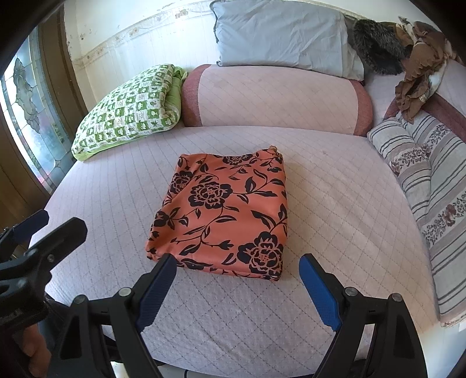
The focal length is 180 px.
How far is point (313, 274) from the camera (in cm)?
9.3
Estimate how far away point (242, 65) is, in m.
0.583
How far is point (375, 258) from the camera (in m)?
0.270
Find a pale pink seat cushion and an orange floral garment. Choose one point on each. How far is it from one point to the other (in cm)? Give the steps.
Pale pink seat cushion: at (243, 95), depth ≈ 57.6 cm
Orange floral garment: at (222, 218), depth ≈ 30.1 cm
Offset across the image ≈ 43.2 cm
Depth offset = 57.6 - 30.1 = 27.5 cm
Distance = √(offset across the image² + depth offset²) = √(43.2² + 27.5²) = 51.2 cm
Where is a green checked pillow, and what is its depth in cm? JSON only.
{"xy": [143, 106], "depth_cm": 51.1}
